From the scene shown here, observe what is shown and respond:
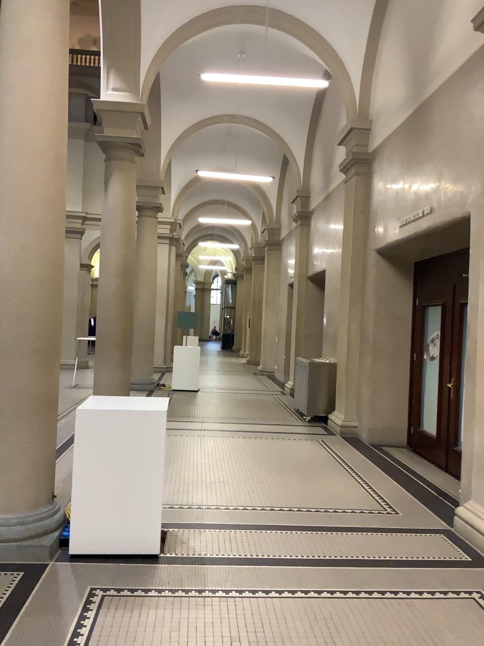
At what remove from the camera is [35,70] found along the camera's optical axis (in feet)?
12.0

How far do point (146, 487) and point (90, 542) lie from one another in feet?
1.68

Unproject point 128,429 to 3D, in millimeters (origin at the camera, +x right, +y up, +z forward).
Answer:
(-763, -766, 3648)

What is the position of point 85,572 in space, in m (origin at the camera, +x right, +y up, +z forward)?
(-0.97, -1.60, 3.36)

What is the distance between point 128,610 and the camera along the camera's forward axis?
297 cm

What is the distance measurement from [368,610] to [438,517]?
1.85 meters

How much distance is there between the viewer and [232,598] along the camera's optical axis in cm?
316

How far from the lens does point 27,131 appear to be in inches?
144

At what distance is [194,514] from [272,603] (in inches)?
54.6

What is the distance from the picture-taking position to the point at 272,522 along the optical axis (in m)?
4.31

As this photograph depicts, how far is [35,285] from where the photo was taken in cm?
368

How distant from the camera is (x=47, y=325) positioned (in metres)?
3.76

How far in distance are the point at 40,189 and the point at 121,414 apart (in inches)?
64.4

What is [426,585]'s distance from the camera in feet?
11.1

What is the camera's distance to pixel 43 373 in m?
3.75

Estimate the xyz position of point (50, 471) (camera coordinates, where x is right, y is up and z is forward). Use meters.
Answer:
(-1.36, -1.11, 3.84)
